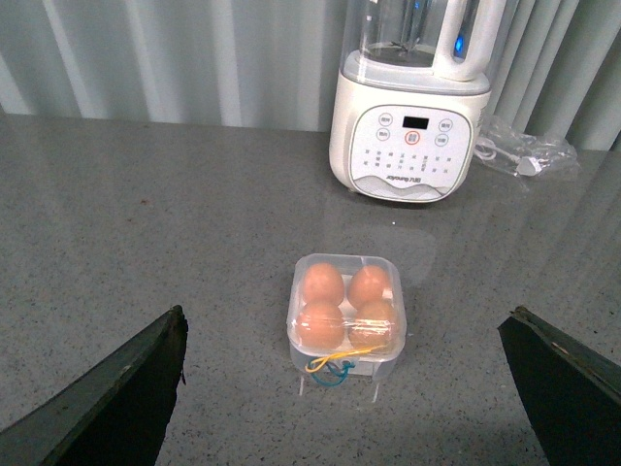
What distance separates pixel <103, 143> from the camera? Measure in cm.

about 70.8 cm

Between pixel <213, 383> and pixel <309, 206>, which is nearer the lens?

pixel <213, 383>

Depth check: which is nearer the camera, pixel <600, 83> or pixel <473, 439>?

pixel <473, 439>

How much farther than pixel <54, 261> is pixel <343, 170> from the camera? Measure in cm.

about 11.1 cm

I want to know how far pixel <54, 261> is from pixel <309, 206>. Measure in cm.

about 32.7 cm

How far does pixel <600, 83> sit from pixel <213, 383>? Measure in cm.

about 86.3 cm

